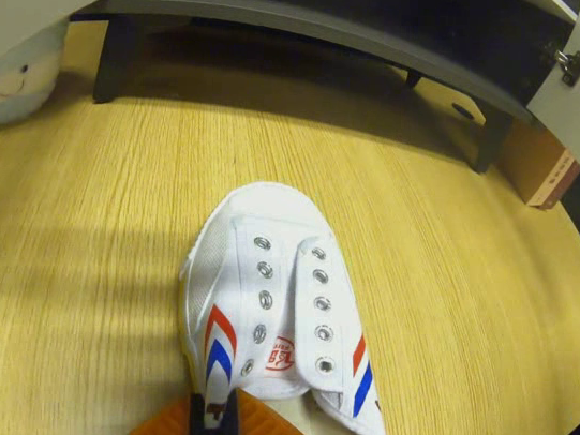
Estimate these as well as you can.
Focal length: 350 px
How far does pixel (258, 389) sit from pixel (231, 110) in centimeters?
29.2 cm
How far does pixel (336, 18) sit from pixel (409, 30) in centimeters?
13.2 cm
How far does pixel (83, 400) sit from pixel (164, 91) in centimeters?
33.0 cm
